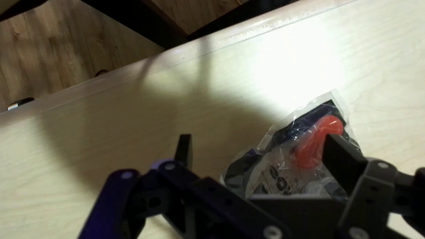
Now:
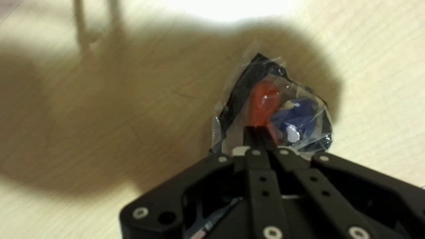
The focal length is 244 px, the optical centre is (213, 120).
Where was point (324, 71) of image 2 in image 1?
hidden
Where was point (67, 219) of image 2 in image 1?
hidden
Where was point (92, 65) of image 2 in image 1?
[222, 115]
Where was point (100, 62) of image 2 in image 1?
[230, 115]
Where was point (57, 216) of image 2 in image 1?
hidden
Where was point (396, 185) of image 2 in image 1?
on the gripper
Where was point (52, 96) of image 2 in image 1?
[181, 126]
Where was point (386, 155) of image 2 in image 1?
out of view
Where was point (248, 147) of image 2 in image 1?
on the gripper
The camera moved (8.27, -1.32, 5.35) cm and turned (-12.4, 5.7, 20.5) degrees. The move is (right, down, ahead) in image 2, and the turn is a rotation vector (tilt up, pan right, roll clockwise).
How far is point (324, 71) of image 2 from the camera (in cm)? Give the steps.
Same point in image 1: hidden, so can't triangulate
Estimated depth ≈ 21.8 cm
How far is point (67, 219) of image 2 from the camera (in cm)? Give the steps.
Same point in image 1: hidden, so can't triangulate
Estimated depth ≈ 28.7 cm
